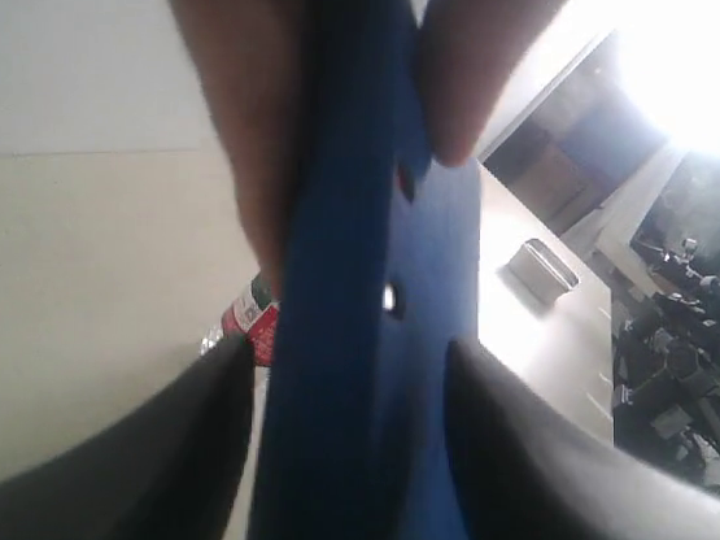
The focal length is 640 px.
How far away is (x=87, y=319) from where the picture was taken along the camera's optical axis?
496 mm

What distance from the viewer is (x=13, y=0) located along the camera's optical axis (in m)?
0.441

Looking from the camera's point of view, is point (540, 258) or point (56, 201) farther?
point (540, 258)

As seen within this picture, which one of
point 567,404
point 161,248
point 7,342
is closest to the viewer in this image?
point 7,342

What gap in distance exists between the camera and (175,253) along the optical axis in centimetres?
62.7

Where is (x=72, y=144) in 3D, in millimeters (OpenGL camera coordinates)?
(-281, 123, -623)

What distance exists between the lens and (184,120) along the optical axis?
2.396 ft

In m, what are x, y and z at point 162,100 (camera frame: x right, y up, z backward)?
(-0.208, 0.179, -0.667)

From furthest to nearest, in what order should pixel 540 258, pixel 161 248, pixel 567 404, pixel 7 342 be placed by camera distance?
pixel 540 258, pixel 567 404, pixel 161 248, pixel 7 342

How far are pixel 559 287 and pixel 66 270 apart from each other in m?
1.115

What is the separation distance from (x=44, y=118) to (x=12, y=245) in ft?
0.428

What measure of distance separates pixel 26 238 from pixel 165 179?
215 mm

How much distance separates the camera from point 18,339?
44.6cm

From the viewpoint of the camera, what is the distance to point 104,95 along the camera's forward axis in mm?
593

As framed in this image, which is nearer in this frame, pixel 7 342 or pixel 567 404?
pixel 7 342

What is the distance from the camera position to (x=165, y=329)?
54.2 cm

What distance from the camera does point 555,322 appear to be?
1328 mm

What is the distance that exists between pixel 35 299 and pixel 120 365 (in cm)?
7.9

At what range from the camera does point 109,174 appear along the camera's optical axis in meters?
0.651

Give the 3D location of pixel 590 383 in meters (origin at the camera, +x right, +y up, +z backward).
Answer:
(0.422, -0.206, -1.187)

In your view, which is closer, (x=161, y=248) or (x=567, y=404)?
(x=161, y=248)

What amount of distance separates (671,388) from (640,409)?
0.231 ft
